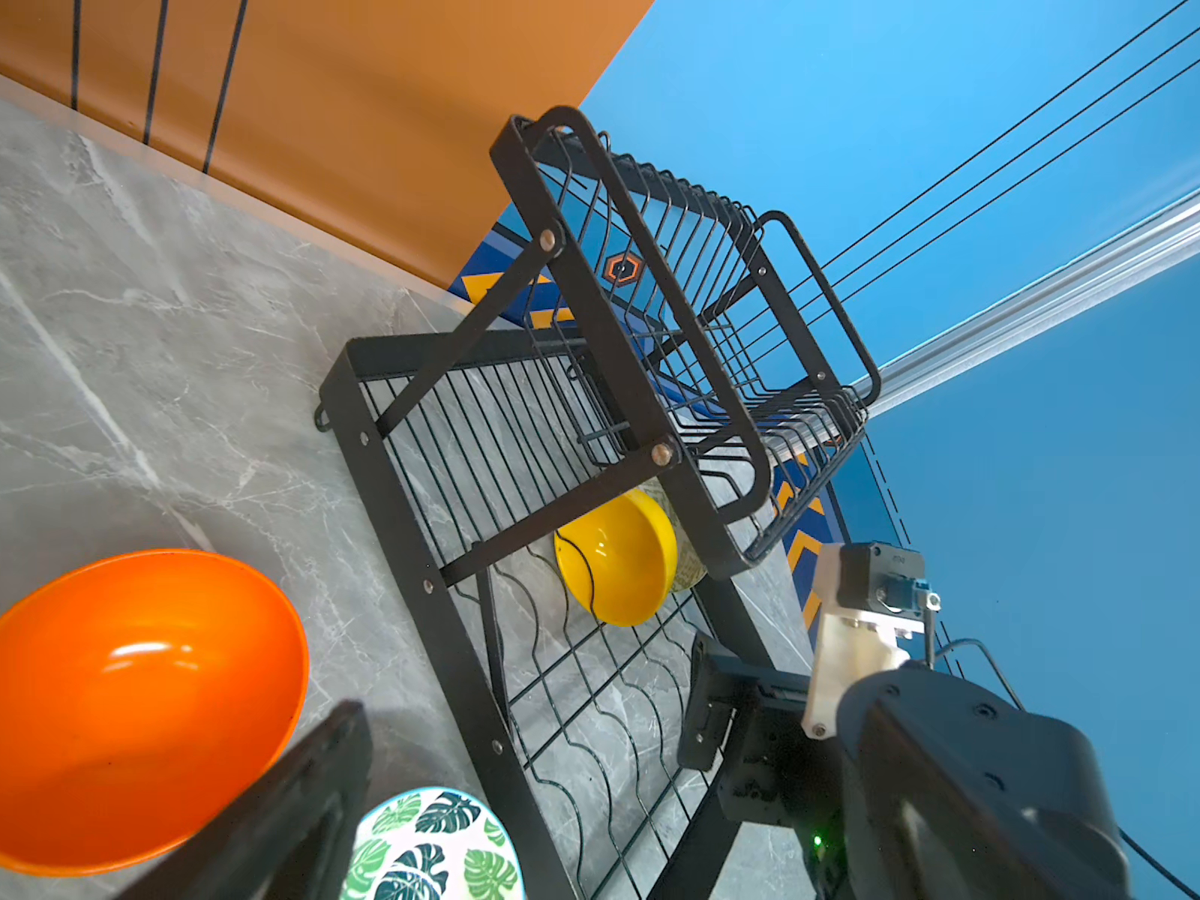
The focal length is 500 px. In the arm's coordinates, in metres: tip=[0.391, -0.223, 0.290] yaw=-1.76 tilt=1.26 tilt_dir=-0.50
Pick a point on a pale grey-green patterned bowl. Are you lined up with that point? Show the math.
Pale grey-green patterned bowl: at (434, 845)
Where the gripper would land if it went straight down: (239, 813)
Error right in the picture ≈ 0.096 m
Error up in the picture ≈ -0.011 m
Picture right, in the arm's axes = (cos(yaw), sin(yaw)) = (cos(-1.76), sin(-1.76)) = (-0.188, -0.982)
Picture up, in the arm's axes = (-sin(yaw), cos(yaw)) = (0.982, -0.188)
Move = error right × picture right + error up × picture up = 0.096 × (-0.188, -0.982) + (-0.011) × (0.982, -0.188) = (-0.029, -0.092) m
New position = tip + move = (0.391, -0.223) + (-0.029, -0.092) = (0.362, -0.315) m
Length of the move = √((-0.029)² + (-0.092)²) = 0.096 m
Lined up (within 0.02 m)? 0.096 ≥ 0.02, so no
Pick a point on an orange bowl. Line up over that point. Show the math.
Orange bowl: at (119, 704)
Where the gripper would land if it went straight down: (239, 813)
Error right in the picture ≈ -0.066 m
Error up in the picture ≈ 0.035 m
Picture right, in the arm's axes = (cos(yaw), sin(yaw)) = (cos(-1.76), sin(-1.76)) = (-0.188, -0.982)
Picture up, in the arm's axes = (-sin(yaw), cos(yaw)) = (0.982, -0.188)
Move = error right × picture right + error up × picture up = -0.066 × (-0.188, -0.982) + 0.035 × (0.982, -0.188) = (0.047, 0.058) m
New position = tip + move = (0.391, -0.223) + (0.047, 0.058) = (0.438, -0.165) m
Length of the move = √(0.047² + 0.058²) = 0.075 m
Already lined up (within 0.02 m)? 0.075 ≥ 0.02, so no
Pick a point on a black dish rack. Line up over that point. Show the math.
Black dish rack: at (499, 429)
Where the gripper would land if it went straight down: (239, 813)
Error right in the picture ≈ 0.093 m
Error up in the picture ≈ 0.278 m
Picture right, in the arm's axes = (cos(yaw), sin(yaw)) = (cos(-1.76), sin(-1.76)) = (-0.188, -0.982)
Picture up, in the arm's axes = (-sin(yaw), cos(yaw)) = (0.982, -0.188)
Move = error right × picture right + error up × picture up = 0.093 × (-0.188, -0.982) + 0.278 × (0.982, -0.188) = (0.256, -0.144) m
New position = tip + move = (0.391, -0.223) + (0.256, -0.144) = (0.647, -0.367) m
Length of the move = √(0.256² + (-0.144)²) = 0.294 m
Already lined up (within 0.02 m)? 0.294 ≥ 0.02, so no
